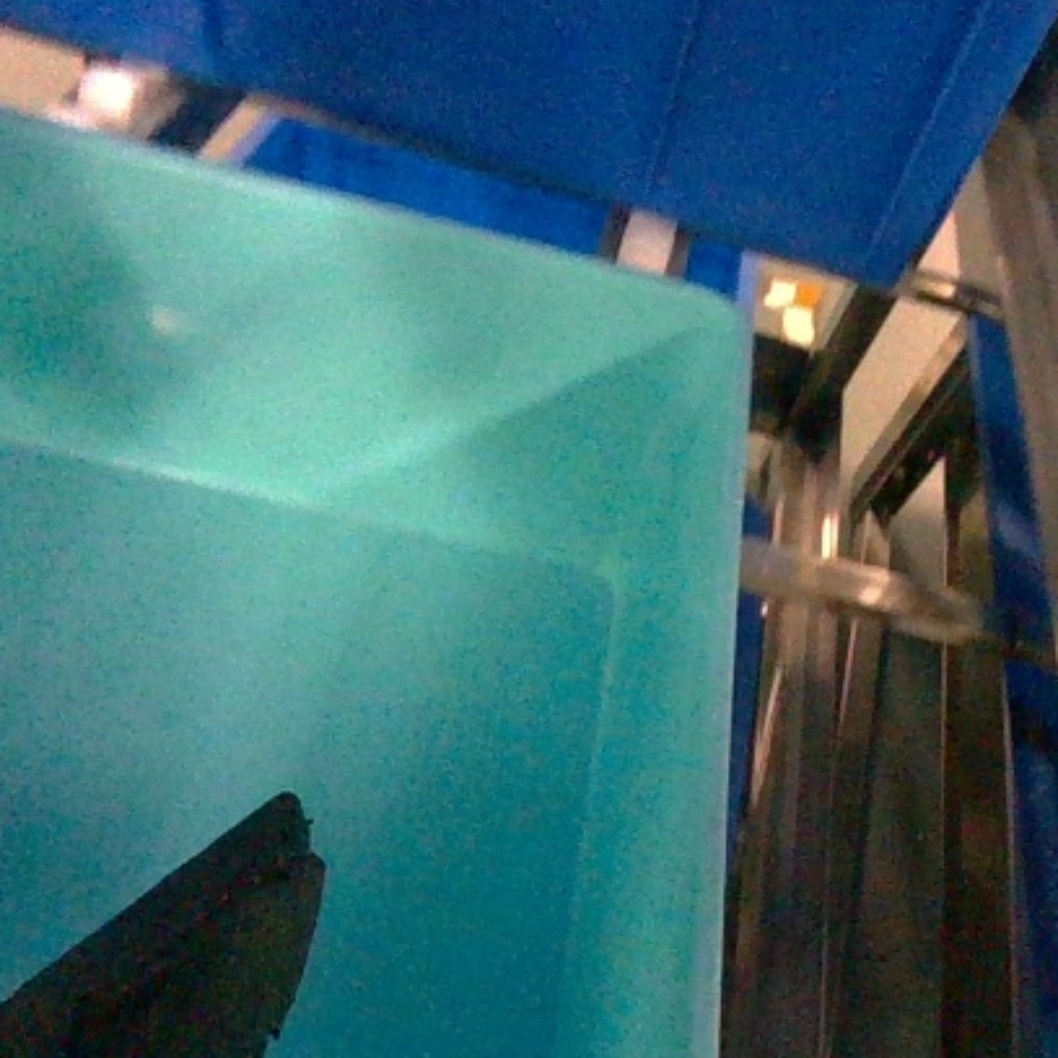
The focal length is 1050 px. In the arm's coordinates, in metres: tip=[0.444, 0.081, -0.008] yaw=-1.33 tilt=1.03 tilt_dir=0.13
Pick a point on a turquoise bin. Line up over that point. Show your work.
Turquoise bin: at (226, 491)
Going straight down, the gripper lands at: (578, 1016)
Gap right in the picture ~ -0.097 m
Gap up in the picture ~ 0.121 m
Picture right, in the arm's axes = (cos(yaw), sin(yaw)) = (cos(-1.33), sin(-1.33)) = (0.238, -0.971)
Picture up, in the arm's axes = (-sin(yaw), cos(yaw)) = (0.971, 0.238)
Move = gap right * picture right + gap up * picture up = -0.097 * (0.238, -0.971) + 0.121 * (0.971, 0.238) = (0.094, 0.123) m
Target = tip + move = (0.444, 0.081) + (0.094, 0.123) = (0.538, 0.204) m
Distance to move = sqrt(0.094**2 + 0.123**2) = 0.155 m
Lined up already (within 0.02 m)? 0.155 >= 0.02, so no
